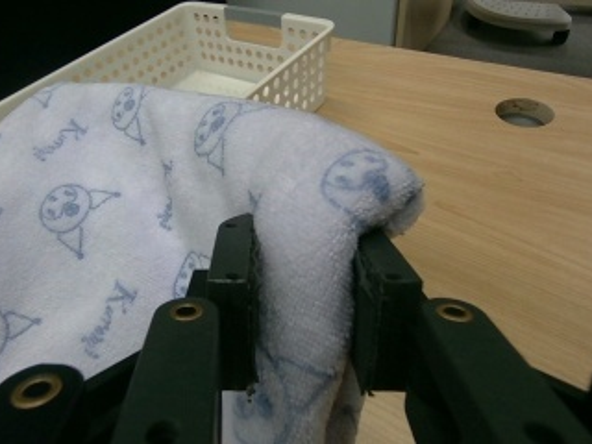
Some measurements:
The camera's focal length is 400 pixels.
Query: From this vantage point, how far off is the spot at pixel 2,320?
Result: 11 cm
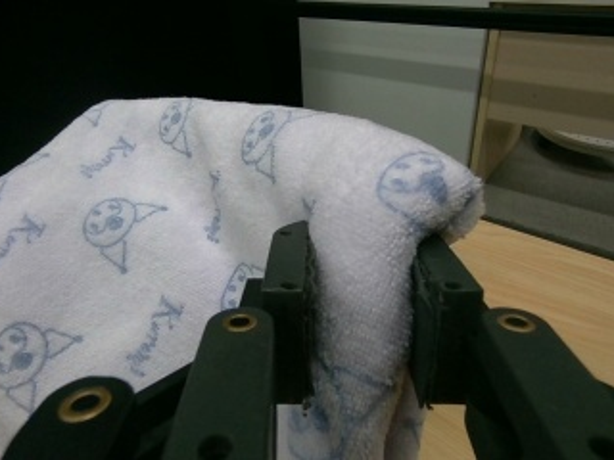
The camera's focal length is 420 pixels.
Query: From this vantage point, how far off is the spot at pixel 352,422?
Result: 9 cm
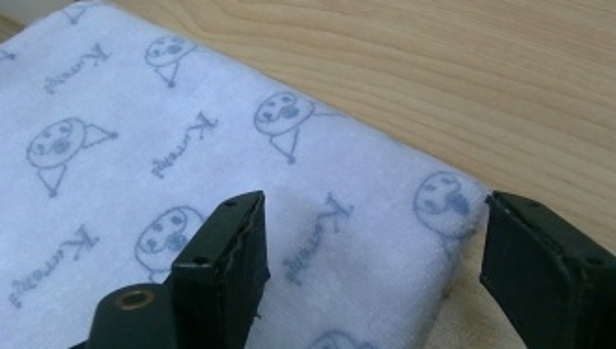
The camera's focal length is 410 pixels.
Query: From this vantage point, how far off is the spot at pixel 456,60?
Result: 17 cm
